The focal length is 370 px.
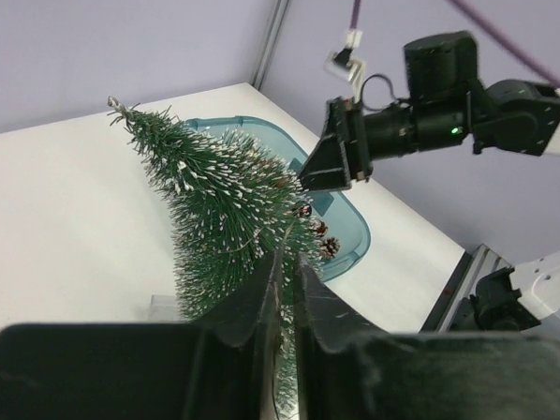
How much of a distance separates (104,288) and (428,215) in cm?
72.7

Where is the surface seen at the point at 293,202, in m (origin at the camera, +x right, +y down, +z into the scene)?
(0.007, -0.003, 0.186)

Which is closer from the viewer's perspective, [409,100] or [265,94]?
[409,100]

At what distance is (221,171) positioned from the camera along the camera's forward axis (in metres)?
0.144

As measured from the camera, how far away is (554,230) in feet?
2.419

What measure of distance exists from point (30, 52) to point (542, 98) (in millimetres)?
694

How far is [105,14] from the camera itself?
2.028 ft

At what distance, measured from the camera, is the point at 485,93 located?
366mm

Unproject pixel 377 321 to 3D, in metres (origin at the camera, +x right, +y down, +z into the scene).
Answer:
(0.158, 0.179, 0.585)

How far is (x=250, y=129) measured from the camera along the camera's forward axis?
73.1cm

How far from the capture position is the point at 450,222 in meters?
0.862

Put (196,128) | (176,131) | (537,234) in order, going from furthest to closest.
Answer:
(537,234)
(196,128)
(176,131)

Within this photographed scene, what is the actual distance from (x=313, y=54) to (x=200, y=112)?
32.4 centimetres

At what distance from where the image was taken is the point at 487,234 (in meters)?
0.824

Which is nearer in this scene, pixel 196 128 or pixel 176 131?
pixel 176 131

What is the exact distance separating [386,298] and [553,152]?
0.348 m

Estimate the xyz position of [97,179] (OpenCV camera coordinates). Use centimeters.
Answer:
(-29.7, -4.9, 59.6)

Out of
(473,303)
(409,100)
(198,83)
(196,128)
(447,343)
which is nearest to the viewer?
(447,343)

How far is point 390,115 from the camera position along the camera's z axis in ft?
1.345

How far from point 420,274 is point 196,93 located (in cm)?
65.0

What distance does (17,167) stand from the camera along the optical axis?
0.560 meters

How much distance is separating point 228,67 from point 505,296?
2.595 feet

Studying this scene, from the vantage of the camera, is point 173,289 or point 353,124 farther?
point 173,289
